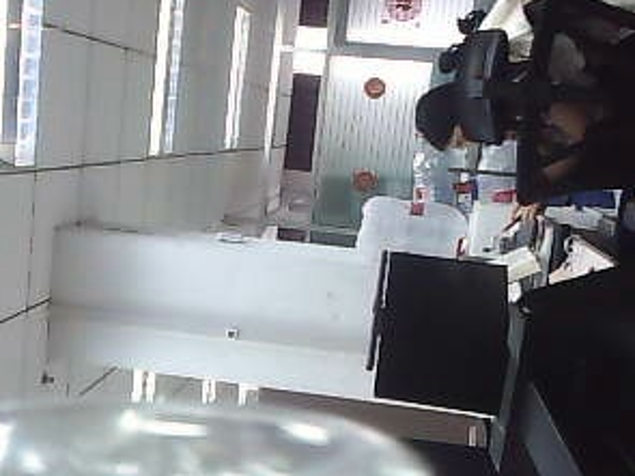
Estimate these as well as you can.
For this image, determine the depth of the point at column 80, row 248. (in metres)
4.05 m
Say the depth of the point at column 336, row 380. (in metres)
3.92 m
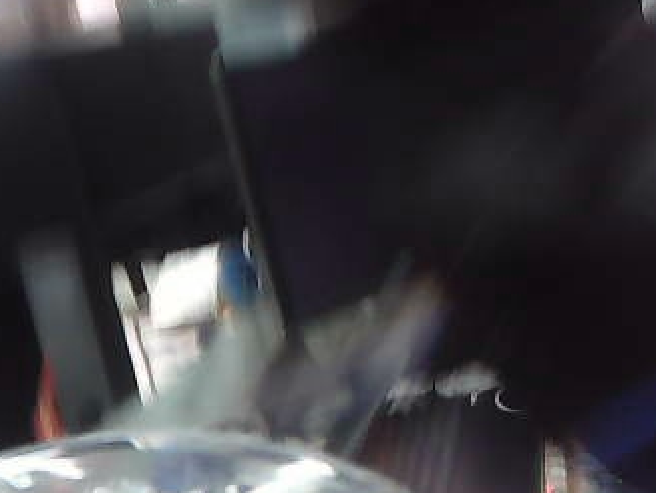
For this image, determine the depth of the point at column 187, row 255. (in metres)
1.30 m
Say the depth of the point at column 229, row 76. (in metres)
1.11 m
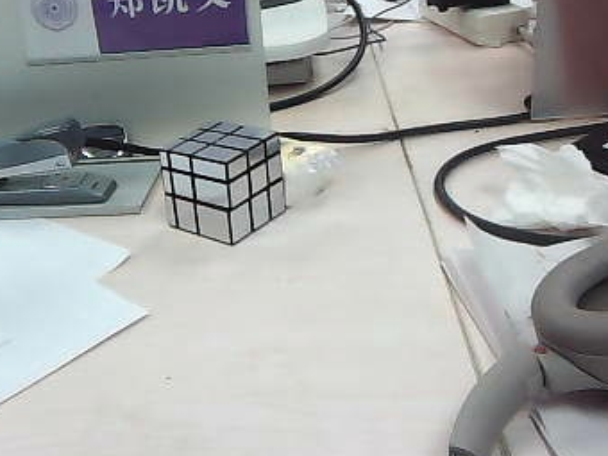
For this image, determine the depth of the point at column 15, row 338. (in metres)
0.43 m
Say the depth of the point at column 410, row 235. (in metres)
0.51 m
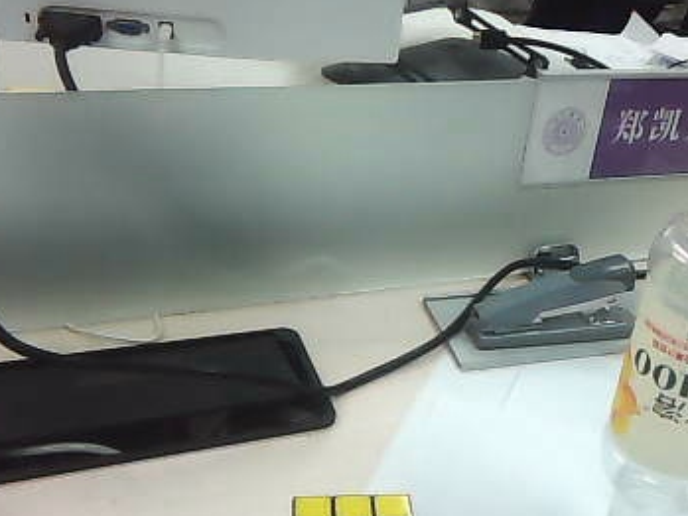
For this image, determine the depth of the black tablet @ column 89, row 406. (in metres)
0.55 m
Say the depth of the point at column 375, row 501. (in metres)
0.42 m
